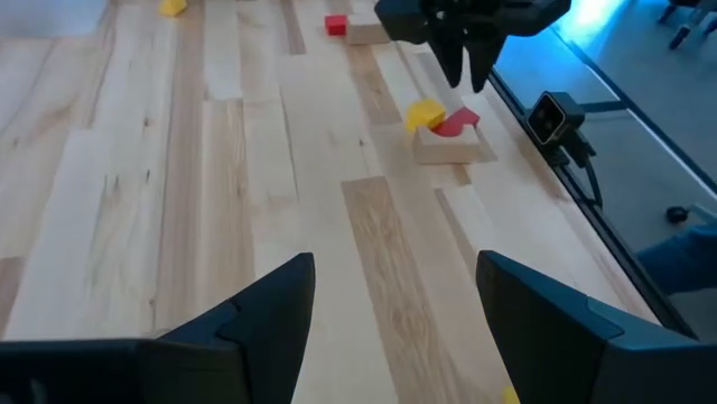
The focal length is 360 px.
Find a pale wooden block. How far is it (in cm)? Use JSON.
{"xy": [437, 149], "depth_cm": 37.2}
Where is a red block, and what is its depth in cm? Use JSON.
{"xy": [334, 21], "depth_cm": 51.5}
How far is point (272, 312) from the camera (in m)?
0.071
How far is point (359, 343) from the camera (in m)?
0.270
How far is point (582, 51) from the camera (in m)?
2.271
